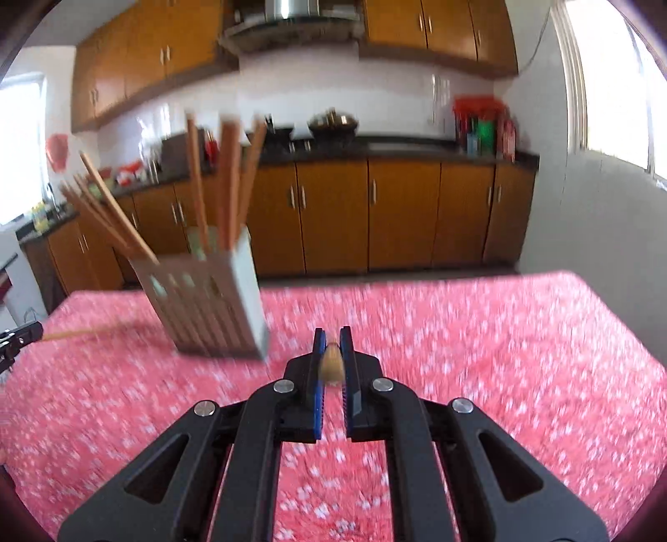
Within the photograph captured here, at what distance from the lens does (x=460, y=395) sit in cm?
22.0

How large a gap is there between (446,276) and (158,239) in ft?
6.13

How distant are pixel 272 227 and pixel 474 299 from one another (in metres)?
1.22

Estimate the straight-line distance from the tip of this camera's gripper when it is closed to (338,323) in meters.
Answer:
0.21

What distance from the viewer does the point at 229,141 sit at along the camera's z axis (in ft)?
0.43

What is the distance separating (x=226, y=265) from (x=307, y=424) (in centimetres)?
17.9

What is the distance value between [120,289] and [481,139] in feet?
9.50

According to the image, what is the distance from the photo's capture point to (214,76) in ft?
4.33

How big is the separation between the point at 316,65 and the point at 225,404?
76.51 inches

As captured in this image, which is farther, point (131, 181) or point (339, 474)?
point (131, 181)

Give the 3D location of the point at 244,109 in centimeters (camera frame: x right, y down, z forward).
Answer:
(-63.9, -115.8, 150.9)

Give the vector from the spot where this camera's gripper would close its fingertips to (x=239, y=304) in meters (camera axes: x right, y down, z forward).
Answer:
(-0.092, -0.004, 0.110)

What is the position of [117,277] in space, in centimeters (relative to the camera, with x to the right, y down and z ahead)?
(-166.2, 4.7, 147.4)

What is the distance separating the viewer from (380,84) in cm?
144.0

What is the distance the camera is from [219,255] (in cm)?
20.7

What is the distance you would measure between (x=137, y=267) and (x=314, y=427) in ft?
0.83

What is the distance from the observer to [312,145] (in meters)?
1.36

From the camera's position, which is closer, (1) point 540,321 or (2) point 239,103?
(1) point 540,321

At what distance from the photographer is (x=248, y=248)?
9.59 inches

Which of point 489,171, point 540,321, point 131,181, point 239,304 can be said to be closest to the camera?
point 239,304

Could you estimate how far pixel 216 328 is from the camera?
259mm

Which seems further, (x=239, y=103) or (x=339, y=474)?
(x=239, y=103)

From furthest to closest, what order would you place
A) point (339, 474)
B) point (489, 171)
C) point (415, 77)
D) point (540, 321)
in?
point (415, 77), point (489, 171), point (540, 321), point (339, 474)

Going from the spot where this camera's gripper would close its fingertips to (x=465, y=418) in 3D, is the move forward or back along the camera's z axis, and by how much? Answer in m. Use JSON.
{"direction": "back", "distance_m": 0.072}

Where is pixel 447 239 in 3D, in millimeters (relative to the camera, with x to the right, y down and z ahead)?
(692, -189, 1450)

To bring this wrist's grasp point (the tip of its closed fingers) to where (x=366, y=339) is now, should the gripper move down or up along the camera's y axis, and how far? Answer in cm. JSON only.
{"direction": "down", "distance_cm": 4.7}

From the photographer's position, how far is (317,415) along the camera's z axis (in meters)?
0.07
